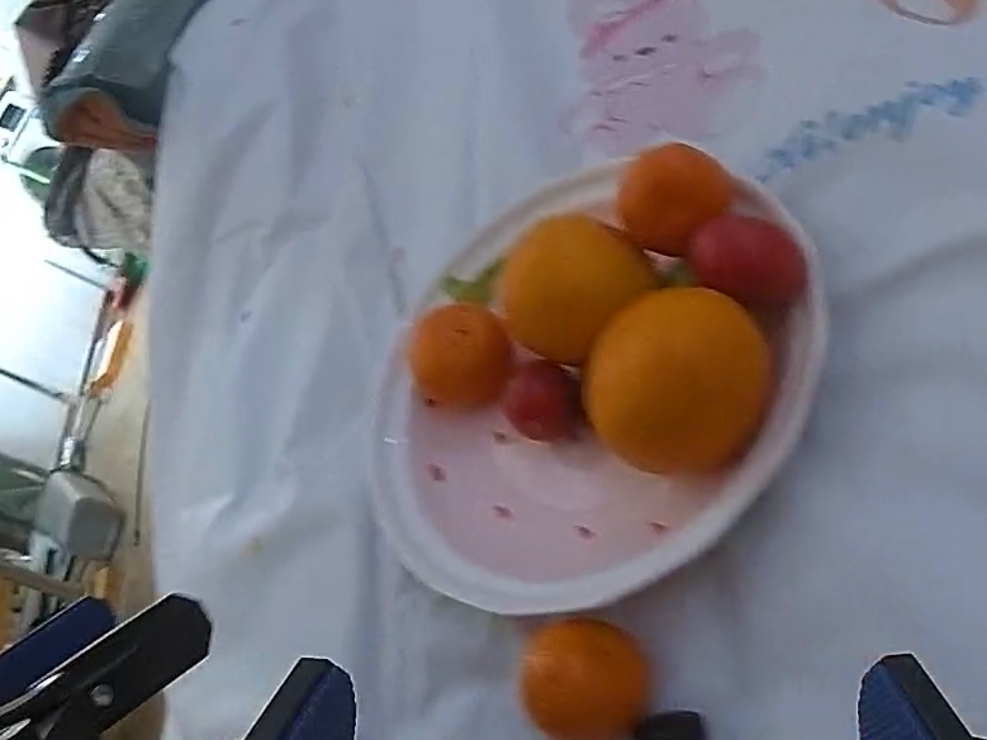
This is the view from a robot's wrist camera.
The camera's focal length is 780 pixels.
How wide does the big orange at column 675, row 388 measure? -> Around 6.0 cm across.
In this picture, how far from the camera is the pink plate? -> The depth is 30.4 cm.
How far does the big orange at column 675, row 388 sit from the pink plate at column 513, row 525? -> ~10.1 cm
